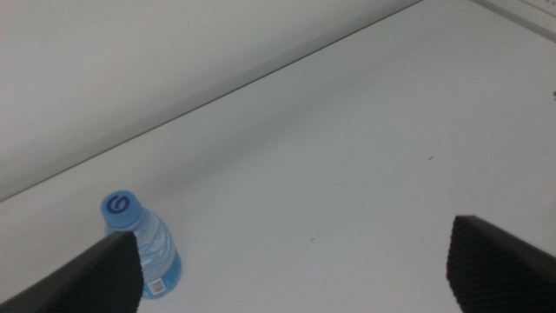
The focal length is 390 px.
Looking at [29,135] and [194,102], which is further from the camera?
[194,102]

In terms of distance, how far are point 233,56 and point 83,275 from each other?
2.122ft

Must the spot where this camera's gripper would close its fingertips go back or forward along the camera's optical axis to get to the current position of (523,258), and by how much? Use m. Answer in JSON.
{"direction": "back", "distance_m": 0.032}

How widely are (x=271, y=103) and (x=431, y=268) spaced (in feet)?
1.141

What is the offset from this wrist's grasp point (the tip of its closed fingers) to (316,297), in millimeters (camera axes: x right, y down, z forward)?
(37, 136, 346)

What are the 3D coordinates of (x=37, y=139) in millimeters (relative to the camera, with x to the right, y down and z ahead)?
(-350, -27, 565)

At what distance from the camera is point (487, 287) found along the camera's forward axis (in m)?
0.099

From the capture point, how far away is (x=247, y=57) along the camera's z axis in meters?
0.724

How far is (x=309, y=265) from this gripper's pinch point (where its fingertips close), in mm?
385

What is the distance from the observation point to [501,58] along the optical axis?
2.376ft

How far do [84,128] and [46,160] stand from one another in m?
0.073

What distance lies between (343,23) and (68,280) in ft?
2.712

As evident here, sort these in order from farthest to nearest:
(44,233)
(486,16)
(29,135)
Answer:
(486,16) → (29,135) → (44,233)

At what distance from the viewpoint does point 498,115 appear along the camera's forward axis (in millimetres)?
641

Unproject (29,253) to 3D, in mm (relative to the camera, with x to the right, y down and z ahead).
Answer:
(-314, 118, 490)

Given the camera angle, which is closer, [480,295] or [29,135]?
[480,295]

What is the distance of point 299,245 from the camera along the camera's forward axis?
50.4 cm

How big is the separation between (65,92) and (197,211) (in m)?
0.248

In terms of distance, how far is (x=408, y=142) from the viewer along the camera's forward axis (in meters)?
0.605

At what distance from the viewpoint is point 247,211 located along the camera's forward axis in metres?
0.533

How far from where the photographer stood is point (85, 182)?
55.6 cm

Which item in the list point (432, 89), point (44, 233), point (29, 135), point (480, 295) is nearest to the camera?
point (480, 295)

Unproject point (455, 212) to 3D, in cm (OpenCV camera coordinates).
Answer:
(23.5, 7.3, 53.4)

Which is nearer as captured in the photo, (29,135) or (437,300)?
(437,300)

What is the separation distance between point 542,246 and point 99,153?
663mm

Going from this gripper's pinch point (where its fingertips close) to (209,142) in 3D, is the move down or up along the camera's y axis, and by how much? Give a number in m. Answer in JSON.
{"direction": "up", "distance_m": 0.054}

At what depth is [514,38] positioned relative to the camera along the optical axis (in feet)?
2.491
